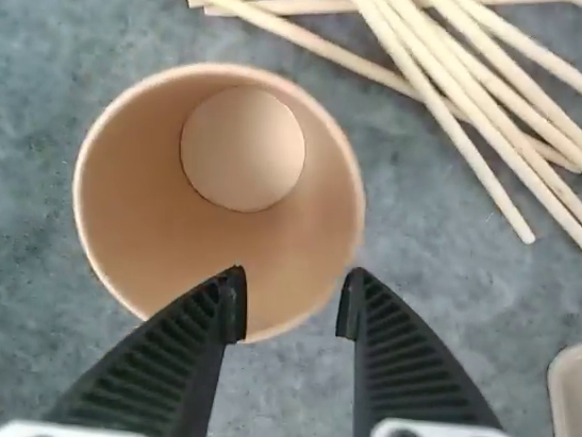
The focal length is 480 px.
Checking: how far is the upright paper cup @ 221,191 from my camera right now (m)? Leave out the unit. 0.220
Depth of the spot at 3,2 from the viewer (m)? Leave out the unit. 0.194
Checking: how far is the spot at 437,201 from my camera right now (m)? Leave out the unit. 0.224
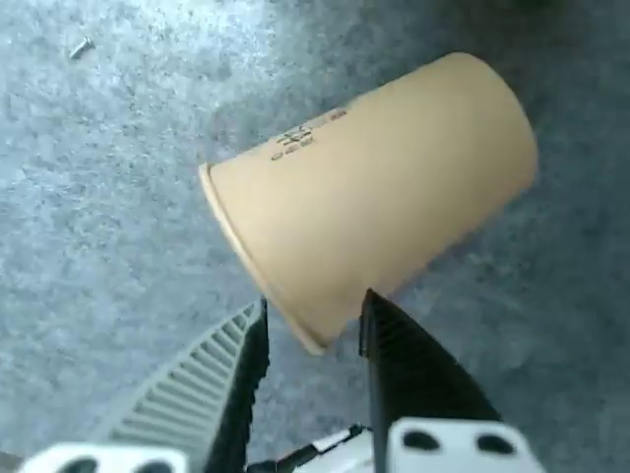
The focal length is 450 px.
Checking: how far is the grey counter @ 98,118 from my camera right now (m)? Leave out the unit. 0.183
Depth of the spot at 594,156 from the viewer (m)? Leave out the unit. 0.172
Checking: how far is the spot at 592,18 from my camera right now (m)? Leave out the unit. 0.149
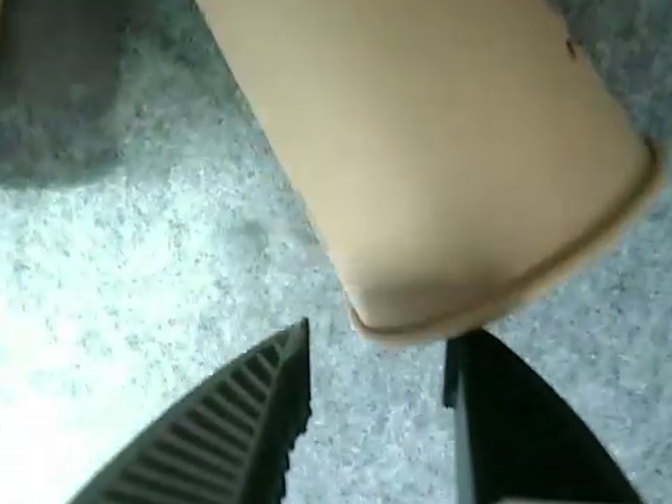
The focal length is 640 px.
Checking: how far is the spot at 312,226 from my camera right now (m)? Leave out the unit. 0.199
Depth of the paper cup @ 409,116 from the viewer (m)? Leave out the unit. 0.116
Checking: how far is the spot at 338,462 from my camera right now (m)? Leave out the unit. 0.250
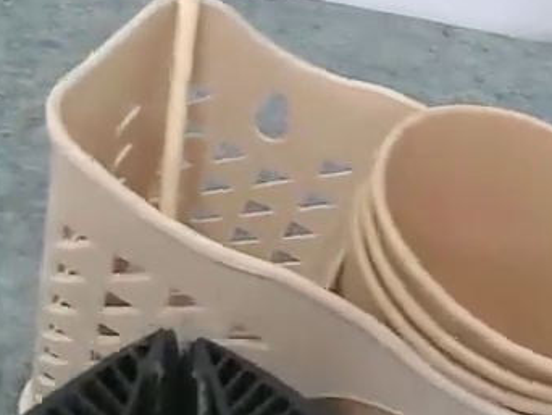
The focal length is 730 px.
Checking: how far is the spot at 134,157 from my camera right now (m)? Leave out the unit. 0.225
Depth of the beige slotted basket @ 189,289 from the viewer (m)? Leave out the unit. 0.169
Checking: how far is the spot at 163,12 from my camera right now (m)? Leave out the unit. 0.202
